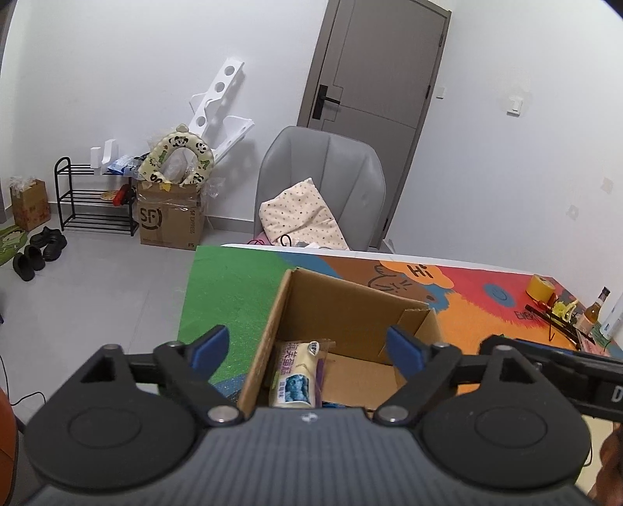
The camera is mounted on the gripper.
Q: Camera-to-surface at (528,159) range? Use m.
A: The surface at (528,159) sits 1.0 m from the camera.
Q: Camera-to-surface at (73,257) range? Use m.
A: The surface at (73,257) sits 1.4 m from the camera.
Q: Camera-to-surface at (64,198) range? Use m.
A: The surface at (64,198) sits 1.5 m from the camera.
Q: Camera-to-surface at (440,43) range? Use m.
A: The surface at (440,43) sits 1.5 m from the camera.
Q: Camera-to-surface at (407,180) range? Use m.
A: The surface at (407,180) sits 2.0 m from the camera.
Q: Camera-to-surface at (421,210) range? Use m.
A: The surface at (421,210) sits 1.8 m from the camera.
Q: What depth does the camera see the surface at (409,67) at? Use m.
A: Relative to the camera, the surface at (409,67) sits at a depth of 1.6 m.
